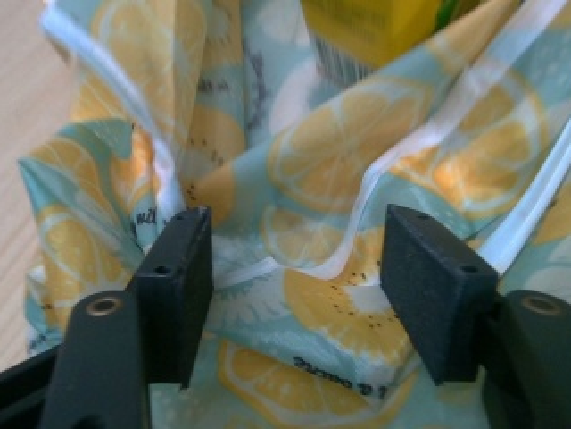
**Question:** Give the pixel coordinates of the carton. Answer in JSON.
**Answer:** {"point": [363, 27]}

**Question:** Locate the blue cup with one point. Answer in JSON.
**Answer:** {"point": null}

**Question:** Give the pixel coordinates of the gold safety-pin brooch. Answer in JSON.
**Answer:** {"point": null}

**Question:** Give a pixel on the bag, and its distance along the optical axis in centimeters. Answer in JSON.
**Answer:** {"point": [327, 161], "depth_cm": 12.3}

